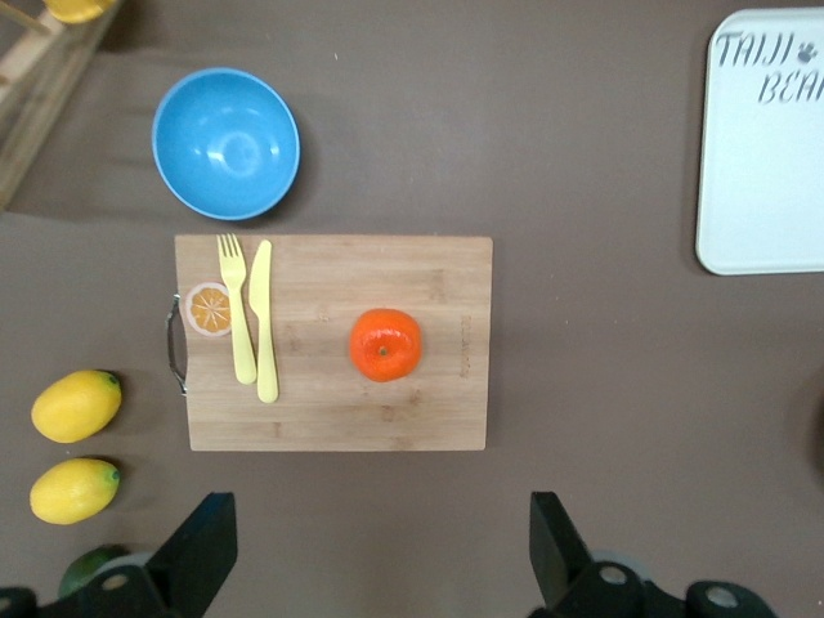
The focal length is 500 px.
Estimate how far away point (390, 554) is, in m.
0.596
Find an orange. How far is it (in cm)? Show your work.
Location: (384, 337)
Opposite edges: (349, 345), (421, 345)
Span in pixels = 421 - 349 = 72 px
Physical span ~ 7.1 cm
Distance from the camera = focal length * physical span / span in pixels = 500 * 7.1 / 72 = 49.3 cm
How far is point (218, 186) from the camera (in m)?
0.495
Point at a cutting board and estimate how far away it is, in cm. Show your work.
Location: (327, 277)
Opposite edges: (187, 342), (488, 344)
Span in pixels = sqrt((488 - 187)**2 + (344 - 342)**2) = 301 px
Physical span ~ 32.4 cm
Distance from the camera = focal length * physical span / span in pixels = 500 * 32.4 / 301 = 53.8 cm
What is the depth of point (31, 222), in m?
0.518
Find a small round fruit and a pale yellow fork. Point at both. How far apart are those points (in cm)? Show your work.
Small round fruit: pixel (79, 488), depth ~ 51.3 cm
Pale yellow fork: pixel (233, 264), depth ~ 51.5 cm
Gap across the image ~ 28.2 cm
Depth gap = 51.5 - 51.3 = 0.2 cm
Distance = sqrt(gap across the image**2 + depth gap**2) = sqrt(28.2**2 + 0.2**2) = 28.2 cm
